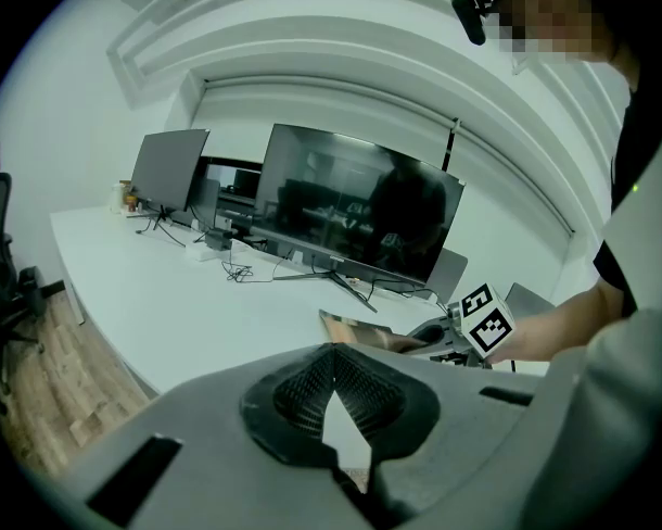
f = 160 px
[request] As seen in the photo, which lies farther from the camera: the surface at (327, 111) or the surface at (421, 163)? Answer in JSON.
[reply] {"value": "surface at (327, 111)"}
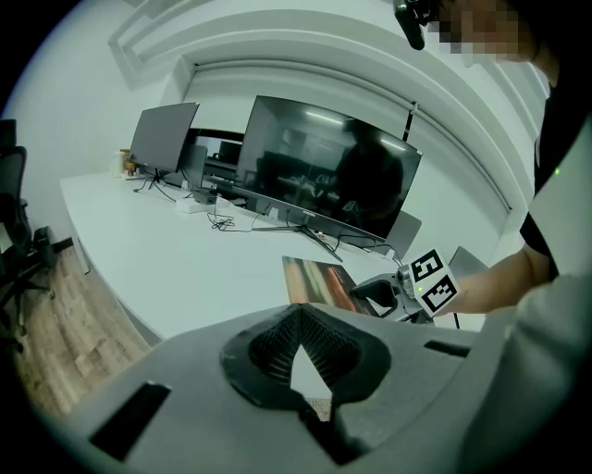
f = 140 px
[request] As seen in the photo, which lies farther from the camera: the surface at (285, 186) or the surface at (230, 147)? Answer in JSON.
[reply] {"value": "surface at (230, 147)"}
